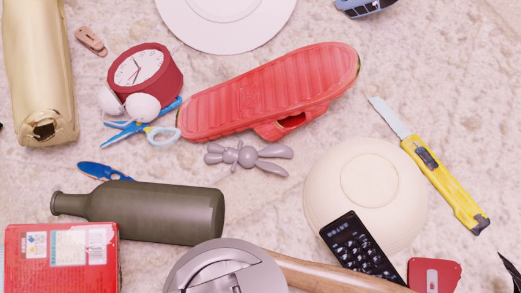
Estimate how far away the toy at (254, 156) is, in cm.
71.1
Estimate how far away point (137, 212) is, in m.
0.64
